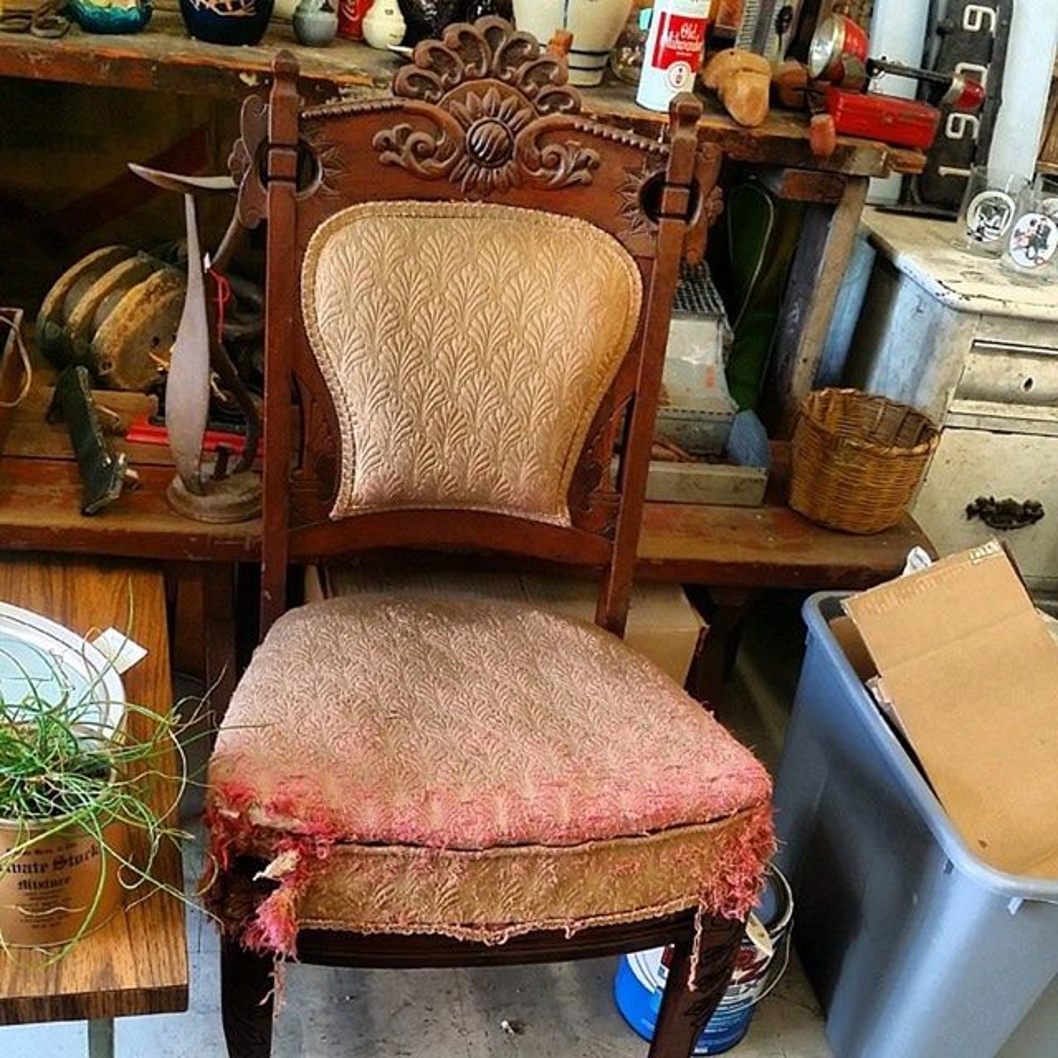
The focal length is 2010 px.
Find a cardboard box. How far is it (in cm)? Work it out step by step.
Pixel: (561, 595)
Opposite edges: (309, 572), (706, 629)
Apparent span = √((706 - 309)² + (629 - 572)²) = 401 px
Physical span ≈ 42.5 cm
Distance = focal length · physical span / apparent span = 2010 · 42.5 / 401 = 213.0 cm
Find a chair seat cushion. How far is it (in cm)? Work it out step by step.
Pixel: (476, 779)
Opposite edges: (214, 754), (769, 809)
Apparent span = √((769 - 214)² + (809 - 754)²) = 558 px
Physical span ≈ 46.8 cm
Distance = focal length · physical span / apparent span = 2010 · 46.8 / 558 = 168.6 cm
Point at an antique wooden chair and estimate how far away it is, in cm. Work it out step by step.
Pixel: (490, 448)
Opposite edges: (457, 27), (481, 961)
Apparent span = √((481 - 457)² + (961 - 27)²) = 934 px
Physical span ≈ 82.8 cm
Distance = focal length · physical span / apparent span = 2010 · 82.8 / 934 = 178.2 cm
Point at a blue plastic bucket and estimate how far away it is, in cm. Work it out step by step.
Pixel: (743, 982)
Opposite edges: (629, 1024), (789, 931)
Apparent span = √((789 - 629)² + (1024 - 931)²) = 185 px
Physical span ≈ 18.0 cm
Distance = focal length · physical span / apparent span = 2010 · 18.0 / 185 = 195.6 cm
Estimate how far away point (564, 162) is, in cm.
180.3
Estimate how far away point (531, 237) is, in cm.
181.3
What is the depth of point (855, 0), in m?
2.426
